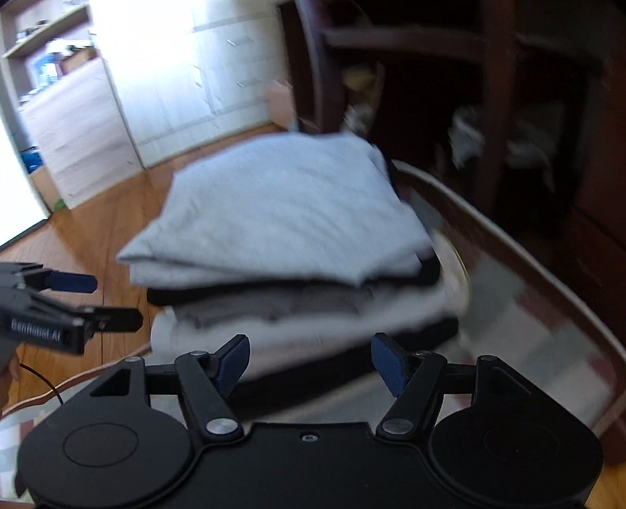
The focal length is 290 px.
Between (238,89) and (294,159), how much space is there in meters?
1.156

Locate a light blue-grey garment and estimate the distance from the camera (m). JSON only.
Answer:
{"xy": [273, 211], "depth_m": 0.268}

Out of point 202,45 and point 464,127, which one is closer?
point 464,127

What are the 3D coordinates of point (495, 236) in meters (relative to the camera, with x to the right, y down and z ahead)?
(0.192, -0.022, 0.275)

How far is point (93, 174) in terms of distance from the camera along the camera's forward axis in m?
1.101

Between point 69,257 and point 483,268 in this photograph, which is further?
point 69,257

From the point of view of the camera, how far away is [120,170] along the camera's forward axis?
116.8cm

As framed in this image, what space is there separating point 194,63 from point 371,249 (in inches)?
51.27

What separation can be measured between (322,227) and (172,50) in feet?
4.184

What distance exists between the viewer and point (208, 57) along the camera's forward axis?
1.064m

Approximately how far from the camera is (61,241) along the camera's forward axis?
0.920m

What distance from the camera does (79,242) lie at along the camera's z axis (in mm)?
884

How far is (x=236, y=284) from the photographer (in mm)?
244

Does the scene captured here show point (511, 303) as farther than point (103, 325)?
Yes

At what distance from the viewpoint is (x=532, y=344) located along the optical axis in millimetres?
301

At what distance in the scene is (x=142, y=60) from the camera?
92.9cm

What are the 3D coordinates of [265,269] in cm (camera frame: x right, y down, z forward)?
(-3.5, 1.1, 22.4)

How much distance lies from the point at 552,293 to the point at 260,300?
0.968 feet
